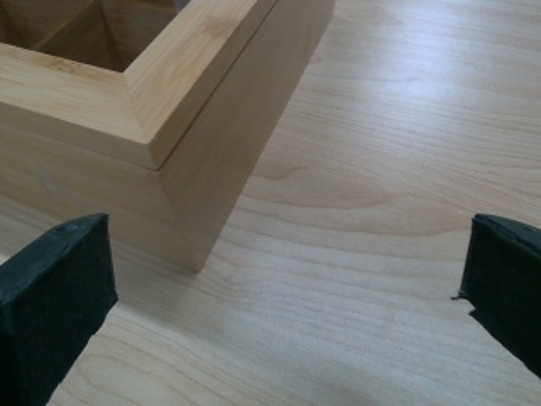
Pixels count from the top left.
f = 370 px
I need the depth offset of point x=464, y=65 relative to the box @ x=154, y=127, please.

14.3 cm

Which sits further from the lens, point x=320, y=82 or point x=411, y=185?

point x=320, y=82

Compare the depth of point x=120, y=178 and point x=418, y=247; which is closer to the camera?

point x=120, y=178

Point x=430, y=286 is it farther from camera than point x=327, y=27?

no

